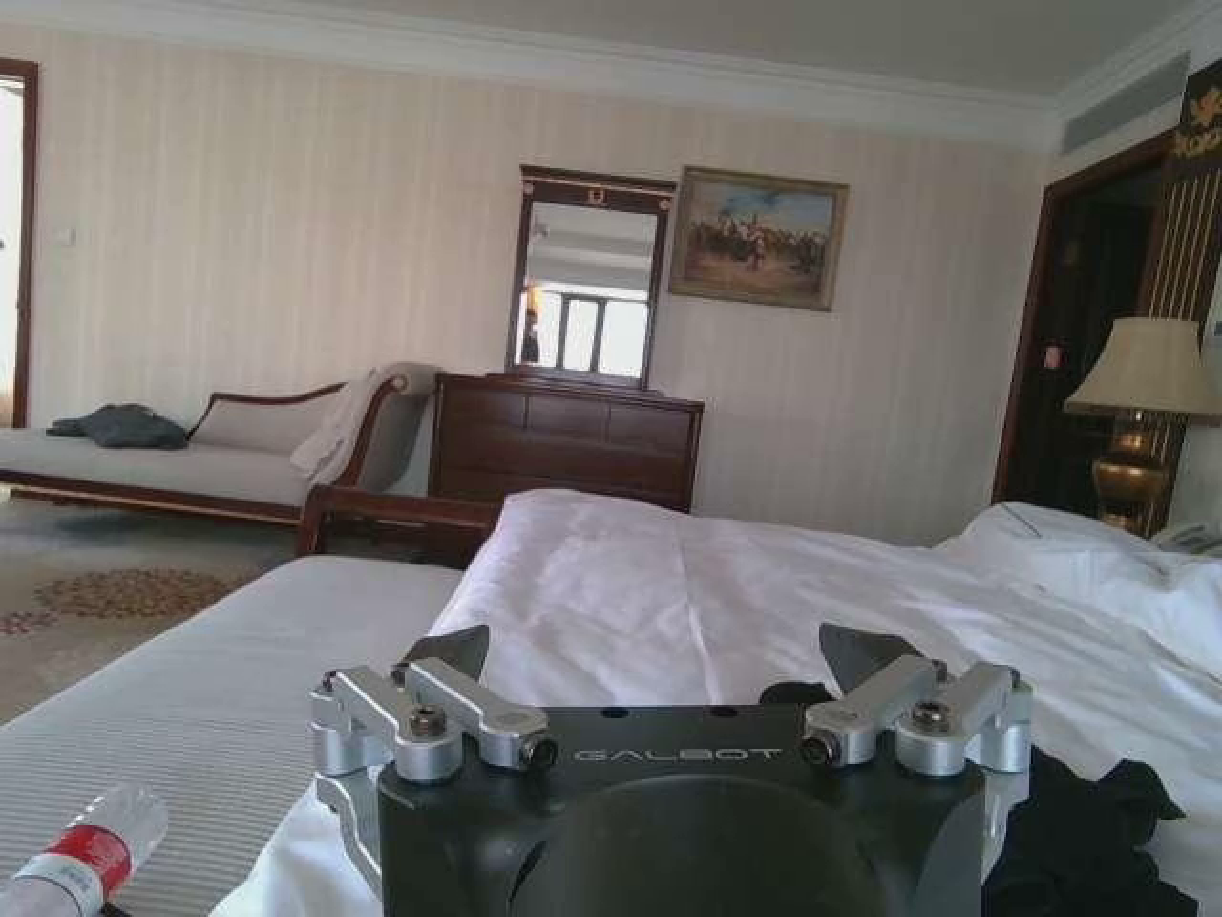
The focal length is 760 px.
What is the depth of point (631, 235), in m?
3.590
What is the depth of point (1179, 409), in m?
2.316
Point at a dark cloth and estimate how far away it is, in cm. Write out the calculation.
Location: (117, 425)
Endpoints: (52, 426), (178, 426)
Apparent span = 178 − 52 = 126 px
Real span ≈ 56.2 cm
Distance from the camera = focal length × real span ÷ apparent span = 760 × 56.2 ÷ 126 = 339.0 cm
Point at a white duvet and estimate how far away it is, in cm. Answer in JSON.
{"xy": [613, 600], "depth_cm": 100.2}
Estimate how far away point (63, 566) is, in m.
2.757
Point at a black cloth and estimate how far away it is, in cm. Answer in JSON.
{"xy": [1072, 860], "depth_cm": 47.8}
